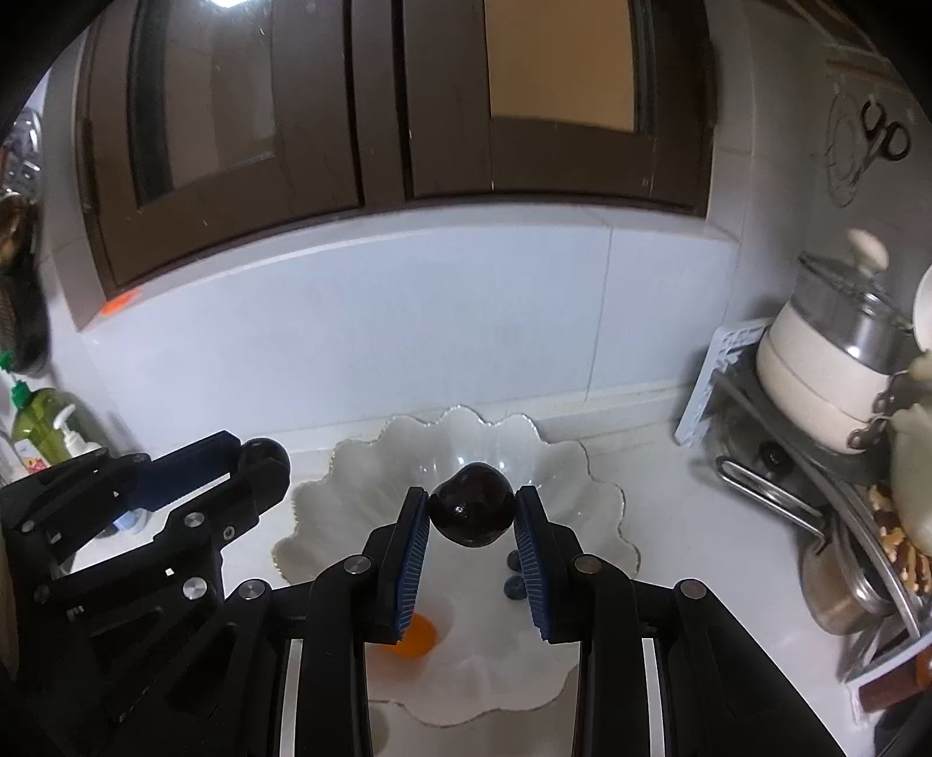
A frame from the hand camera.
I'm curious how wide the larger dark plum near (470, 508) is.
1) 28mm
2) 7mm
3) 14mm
1
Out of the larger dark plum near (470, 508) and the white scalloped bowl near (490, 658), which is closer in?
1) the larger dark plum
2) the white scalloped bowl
1
